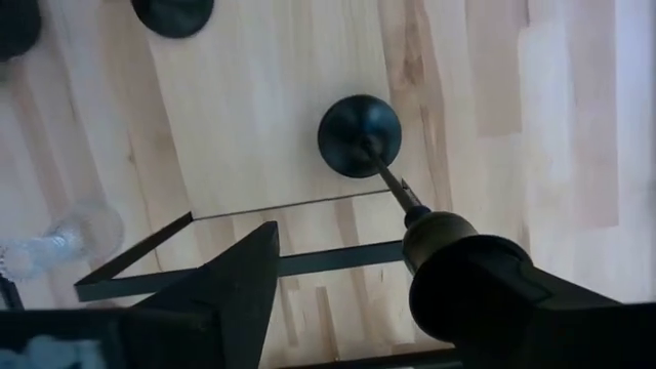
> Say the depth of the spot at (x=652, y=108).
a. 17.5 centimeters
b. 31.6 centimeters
b.
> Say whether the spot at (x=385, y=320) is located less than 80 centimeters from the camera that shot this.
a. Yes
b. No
a.
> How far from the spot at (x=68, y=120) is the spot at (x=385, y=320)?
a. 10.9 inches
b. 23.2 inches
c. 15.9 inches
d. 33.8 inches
c.
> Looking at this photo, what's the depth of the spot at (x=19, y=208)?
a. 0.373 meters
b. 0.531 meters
a.
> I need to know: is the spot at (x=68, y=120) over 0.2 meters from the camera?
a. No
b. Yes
b.
